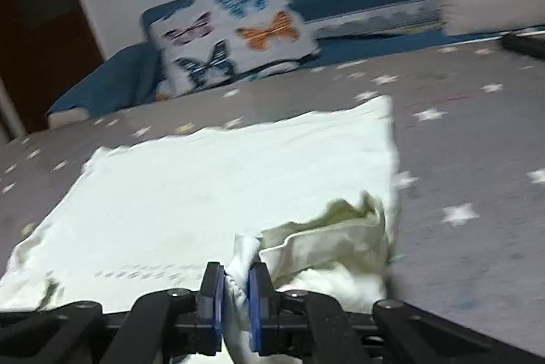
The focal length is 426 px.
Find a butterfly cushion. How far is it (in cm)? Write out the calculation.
Pixel: (229, 30)
Edges: (164, 74), (292, 7)
Size in pixels = √((292 − 164)² + (74 − 7)²) = 144 px
Actual size ≈ 60.8 cm
Distance = focal length × actual size ÷ size in pixels = 426 × 60.8 ÷ 144 = 179.9 cm
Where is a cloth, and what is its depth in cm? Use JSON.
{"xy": [212, 174], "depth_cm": 44.8}
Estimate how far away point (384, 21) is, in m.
1.743
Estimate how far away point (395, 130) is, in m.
0.411
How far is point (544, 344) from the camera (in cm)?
17.1
